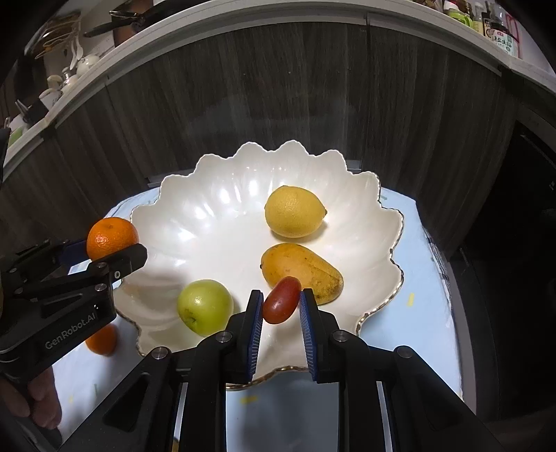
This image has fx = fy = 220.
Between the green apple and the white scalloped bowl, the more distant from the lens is the white scalloped bowl.
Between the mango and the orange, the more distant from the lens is the mango.
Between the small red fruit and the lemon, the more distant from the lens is the lemon.
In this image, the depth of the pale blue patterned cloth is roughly 165 mm.
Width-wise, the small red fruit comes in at 17 mm.
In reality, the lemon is 61 mm wide.
